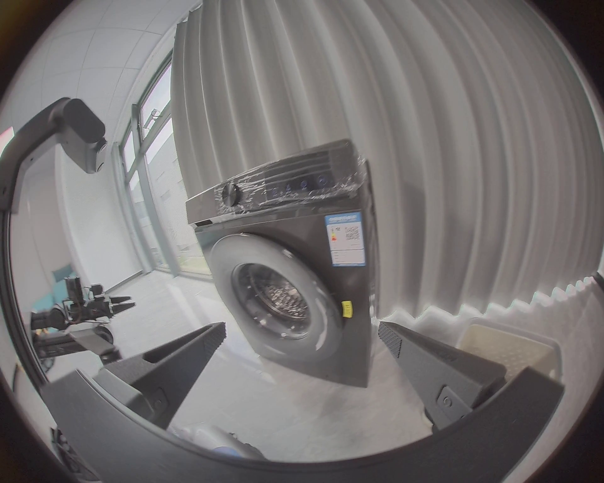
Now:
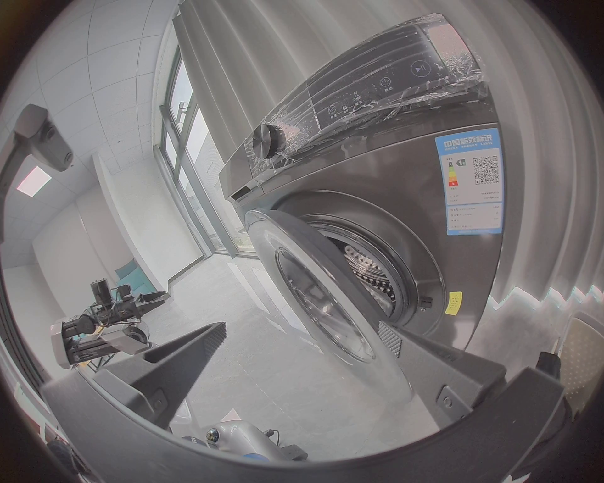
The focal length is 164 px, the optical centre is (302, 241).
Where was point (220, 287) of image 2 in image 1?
[159, 305]
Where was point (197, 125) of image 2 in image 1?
[161, 134]
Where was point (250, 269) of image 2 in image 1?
[191, 290]
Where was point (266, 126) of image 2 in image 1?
[233, 185]
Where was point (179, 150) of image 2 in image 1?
[138, 155]
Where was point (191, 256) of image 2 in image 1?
[129, 269]
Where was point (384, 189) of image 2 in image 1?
[298, 239]
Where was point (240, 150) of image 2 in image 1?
[210, 192]
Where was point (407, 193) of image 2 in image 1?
[310, 242]
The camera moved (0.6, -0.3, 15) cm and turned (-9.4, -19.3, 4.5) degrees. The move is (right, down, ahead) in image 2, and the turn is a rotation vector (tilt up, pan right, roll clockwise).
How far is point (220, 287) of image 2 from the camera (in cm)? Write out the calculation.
In image 1: (159, 305)
Lens distortion: too large to triangulate
Depth ≈ 182.2 cm
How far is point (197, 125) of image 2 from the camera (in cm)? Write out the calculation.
In image 1: (161, 134)
Lens distortion: too large to triangulate
Depth ≈ 147.7 cm
